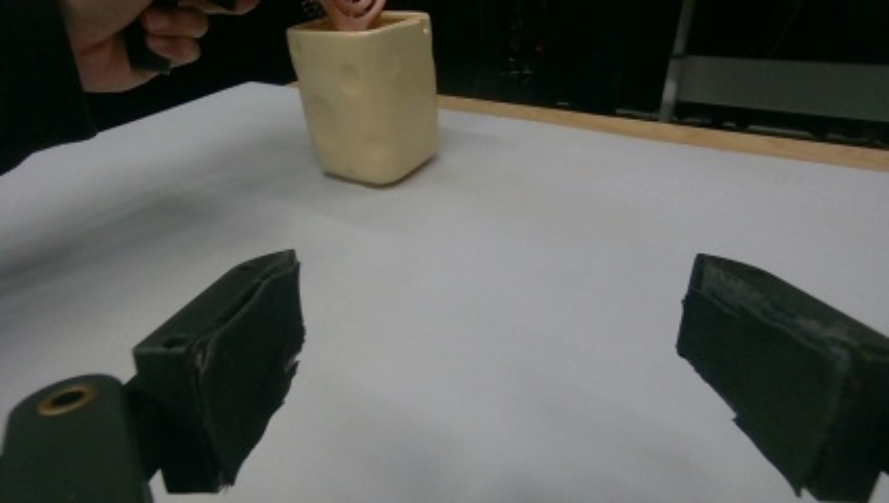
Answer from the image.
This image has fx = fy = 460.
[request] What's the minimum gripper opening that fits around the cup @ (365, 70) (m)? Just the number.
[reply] 0.097
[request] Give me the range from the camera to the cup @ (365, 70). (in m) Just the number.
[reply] 0.294
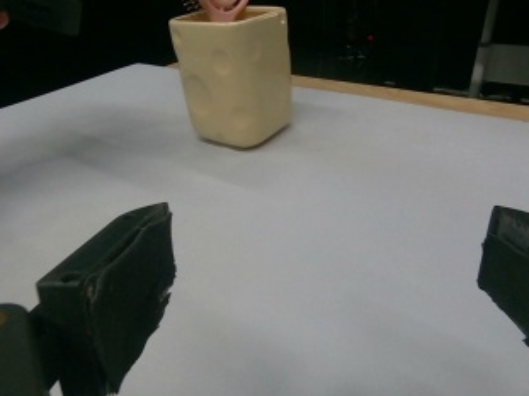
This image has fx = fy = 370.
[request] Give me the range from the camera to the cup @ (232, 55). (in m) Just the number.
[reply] 0.293
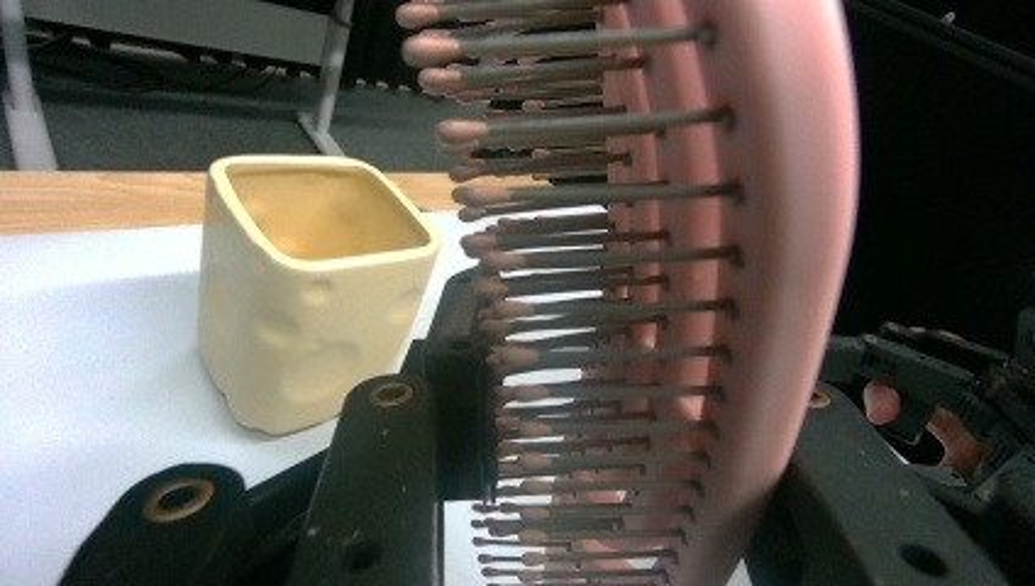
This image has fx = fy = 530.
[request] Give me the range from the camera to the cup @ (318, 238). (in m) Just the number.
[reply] 0.283
